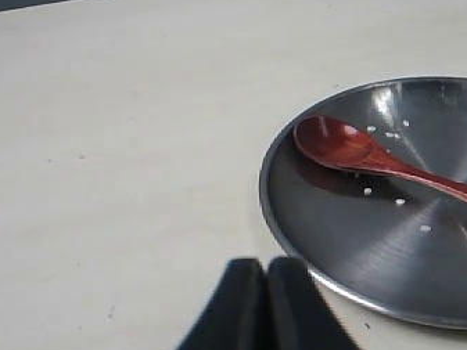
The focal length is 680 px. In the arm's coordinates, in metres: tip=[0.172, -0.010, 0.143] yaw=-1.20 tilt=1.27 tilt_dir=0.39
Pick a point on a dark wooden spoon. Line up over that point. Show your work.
Dark wooden spoon: at (324, 139)
Where the gripper would land: below the image
Error right in the image ≈ 0.028 m
Error up in the image ≈ 0.246 m
Image right, in the arm's axes = (cos(yaw), sin(yaw)) = (cos(-1.20), sin(-1.20)) = (0.362, -0.932)
Image up, in the arm's axes = (-sin(yaw), cos(yaw)) = (0.932, 0.362)
Move = error right * image right + error up * image up = 0.028 * (0.362, -0.932) + 0.246 * (0.932, 0.362) = (0.239, 0.063) m
New position = tip + move = (0.172, -0.010) + (0.239, 0.063) = (0.411, 0.053) m
Length of the move = sqrt(0.239^2 + 0.063^2) = 0.247 m
Lined up before the move (within 0.02 m)? 0.247 >= 0.02, so no
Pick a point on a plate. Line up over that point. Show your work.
Plate: at (405, 249)
Where the gripper would land: below the image
Error right in the image ≈ 0.061 m
Error up in the image ≈ 0.161 m
Image right, in the arm's axes = (cos(yaw), sin(yaw)) = (cos(-1.20), sin(-1.20)) = (0.362, -0.932)
Image up, in the arm's axes = (-sin(yaw), cos(yaw)) = (0.932, 0.362)
Move = error right * image right + error up * image up = 0.061 * (0.362, -0.932) + 0.161 * (0.932, 0.362) = (0.172, 0.001) m
New position = tip + move = (0.172, -0.010) + (0.172, 0.001) = (0.344, -0.009) m
Length of the move = sqrt(0.172^2 + 0.001^2) = 0.172 m
Lined up before the move (within 0.02 m)? 0.172 >= 0.02, so no
